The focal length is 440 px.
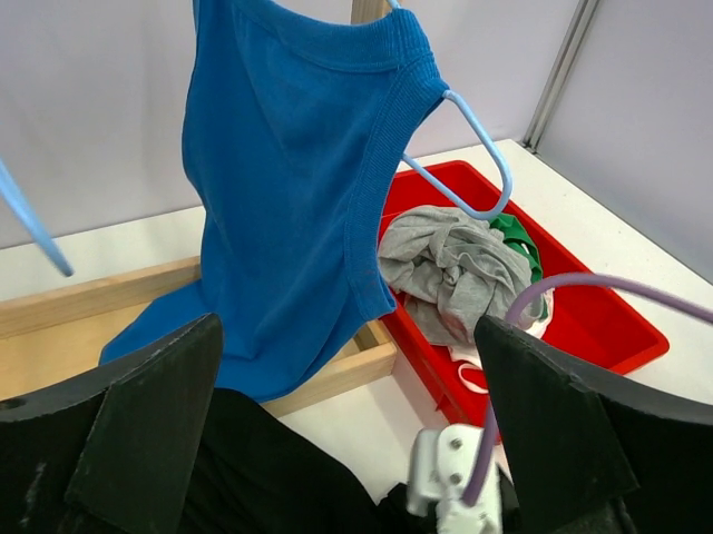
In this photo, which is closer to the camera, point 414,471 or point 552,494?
point 552,494

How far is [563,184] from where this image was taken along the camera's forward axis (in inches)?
35.25

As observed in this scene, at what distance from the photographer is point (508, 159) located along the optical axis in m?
0.943

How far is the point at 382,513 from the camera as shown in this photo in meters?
0.416

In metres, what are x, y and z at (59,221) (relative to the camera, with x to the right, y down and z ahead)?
(-0.447, -0.074, 0.643)

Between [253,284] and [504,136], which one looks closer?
[253,284]

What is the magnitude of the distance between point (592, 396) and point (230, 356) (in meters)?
0.443

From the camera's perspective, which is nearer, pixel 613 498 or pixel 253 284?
pixel 613 498

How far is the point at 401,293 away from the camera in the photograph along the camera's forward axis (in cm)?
60.1

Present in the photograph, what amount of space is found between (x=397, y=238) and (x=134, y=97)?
397mm

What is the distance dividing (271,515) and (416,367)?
23.5cm

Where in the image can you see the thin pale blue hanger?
(488,144)

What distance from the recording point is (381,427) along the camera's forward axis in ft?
1.626

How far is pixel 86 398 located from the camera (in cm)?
7.6

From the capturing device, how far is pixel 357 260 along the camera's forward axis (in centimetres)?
30.9

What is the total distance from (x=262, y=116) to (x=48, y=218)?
0.475 metres

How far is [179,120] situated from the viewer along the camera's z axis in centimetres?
62.3

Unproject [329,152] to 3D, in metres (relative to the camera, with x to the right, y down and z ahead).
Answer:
(-0.020, -0.080, 0.293)
